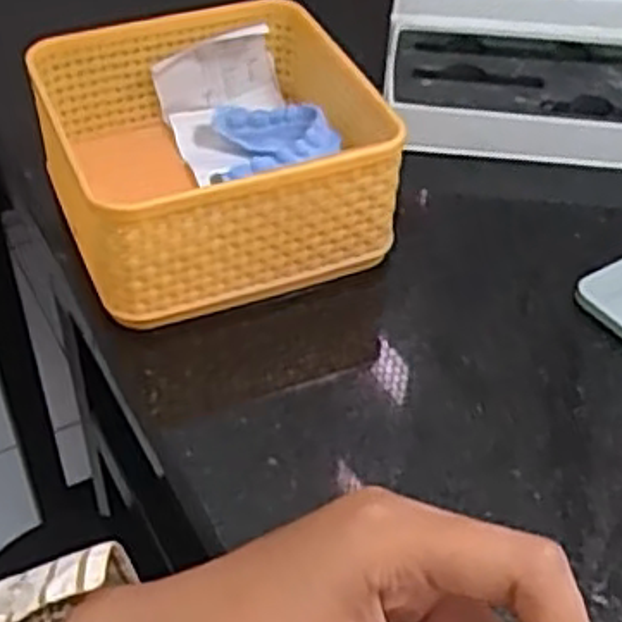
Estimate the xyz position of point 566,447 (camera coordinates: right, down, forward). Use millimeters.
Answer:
(92, 49, 355)

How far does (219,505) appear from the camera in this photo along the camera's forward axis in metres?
0.338

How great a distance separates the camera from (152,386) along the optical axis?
372mm

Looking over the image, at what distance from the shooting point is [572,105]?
0.482 m

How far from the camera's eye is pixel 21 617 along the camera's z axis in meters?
0.276

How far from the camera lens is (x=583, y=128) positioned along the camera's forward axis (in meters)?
0.473

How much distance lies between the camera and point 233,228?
14.72 inches

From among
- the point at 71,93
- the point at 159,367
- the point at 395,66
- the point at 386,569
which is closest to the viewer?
the point at 386,569

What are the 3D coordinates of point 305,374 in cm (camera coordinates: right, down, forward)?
(-0.2, 2.5, 38.0)

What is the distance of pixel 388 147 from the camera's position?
379mm

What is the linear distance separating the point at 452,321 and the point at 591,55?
0.197 m

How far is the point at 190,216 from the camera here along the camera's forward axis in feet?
1.183

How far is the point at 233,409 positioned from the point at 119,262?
0.070 meters

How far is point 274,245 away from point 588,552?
16.3cm

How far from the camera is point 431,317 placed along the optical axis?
40.2 centimetres

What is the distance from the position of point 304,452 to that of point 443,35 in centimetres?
27.5

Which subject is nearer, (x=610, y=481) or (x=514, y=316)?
(x=610, y=481)

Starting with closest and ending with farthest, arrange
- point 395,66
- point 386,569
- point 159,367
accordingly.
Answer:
point 386,569 → point 159,367 → point 395,66

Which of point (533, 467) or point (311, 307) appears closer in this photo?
point (533, 467)

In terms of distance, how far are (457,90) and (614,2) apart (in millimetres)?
168

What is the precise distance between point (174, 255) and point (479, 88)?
0.199 m

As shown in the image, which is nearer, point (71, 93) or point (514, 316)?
point (514, 316)

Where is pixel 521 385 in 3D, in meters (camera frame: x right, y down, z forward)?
(0.081, 0.029, 0.376)
